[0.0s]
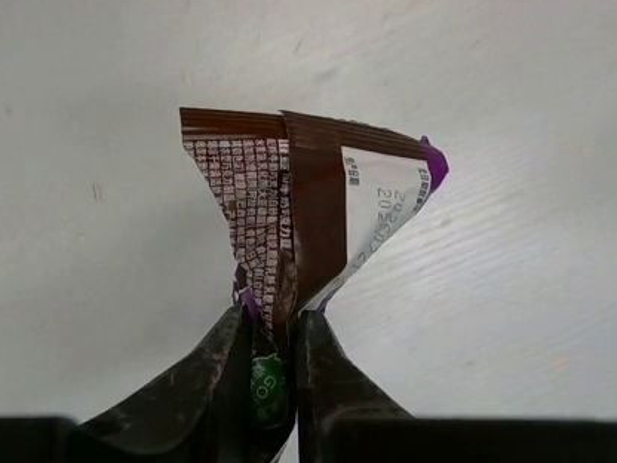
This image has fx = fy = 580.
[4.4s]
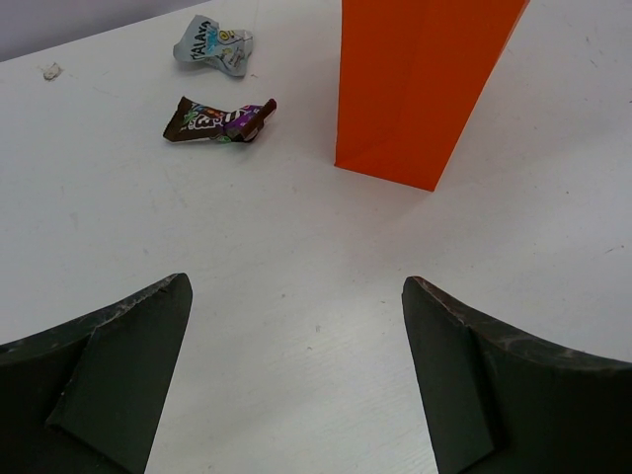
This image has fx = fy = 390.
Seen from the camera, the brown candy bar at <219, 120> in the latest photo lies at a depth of 17 inches.
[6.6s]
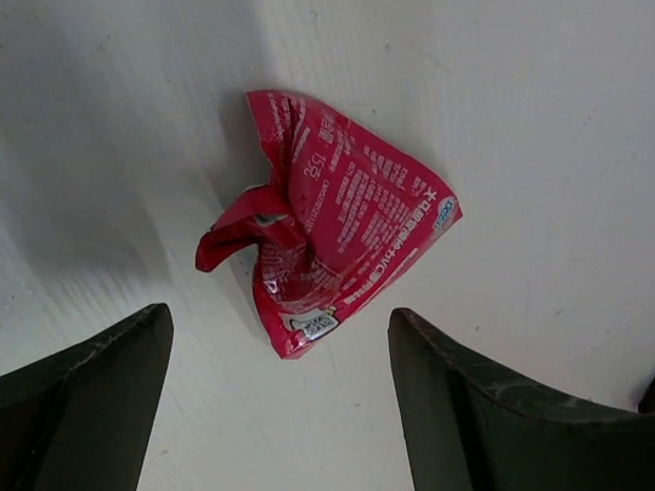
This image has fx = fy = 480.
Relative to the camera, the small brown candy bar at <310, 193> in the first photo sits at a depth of 5 inches.
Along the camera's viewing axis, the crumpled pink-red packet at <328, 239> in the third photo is 6 inches out.
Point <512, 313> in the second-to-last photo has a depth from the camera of 14 inches.
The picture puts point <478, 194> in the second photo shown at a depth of 16 inches.
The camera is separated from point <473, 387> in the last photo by 3 inches.
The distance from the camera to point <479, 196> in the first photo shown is 10 inches.
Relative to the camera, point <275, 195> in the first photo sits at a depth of 5 inches.
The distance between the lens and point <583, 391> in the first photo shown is 11 inches.
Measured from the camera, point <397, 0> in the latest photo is 6 inches away.
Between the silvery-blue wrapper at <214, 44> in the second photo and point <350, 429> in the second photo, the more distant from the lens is the silvery-blue wrapper at <214, 44> in the second photo.
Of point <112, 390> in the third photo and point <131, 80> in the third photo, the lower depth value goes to point <112, 390> in the third photo.
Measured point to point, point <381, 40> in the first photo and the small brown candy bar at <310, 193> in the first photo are 6 inches apart.
